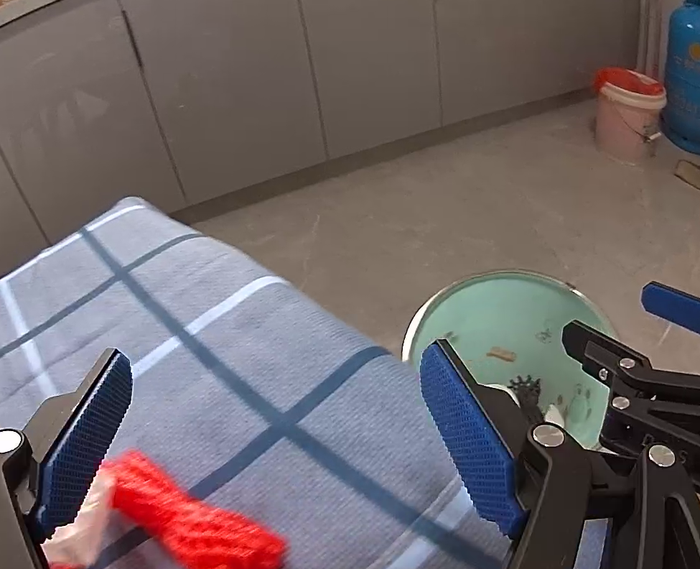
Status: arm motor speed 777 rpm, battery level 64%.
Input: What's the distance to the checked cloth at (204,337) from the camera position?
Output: approximately 29.5 cm
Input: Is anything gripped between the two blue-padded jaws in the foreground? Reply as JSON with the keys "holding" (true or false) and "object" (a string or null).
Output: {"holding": false, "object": null}
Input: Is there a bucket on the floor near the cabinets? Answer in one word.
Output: Yes
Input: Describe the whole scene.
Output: A robot's black gripper with blue pads reaches over a table covered with a checked cloth, where a bright red mesh item lies near the front. Beside the table is a round pale green container with a few things inside. Behind are grey cabinets, a grey floor, a pink bucket with a red liner and a blue gas cylinder.
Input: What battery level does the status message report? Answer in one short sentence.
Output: The battery level is 64%.
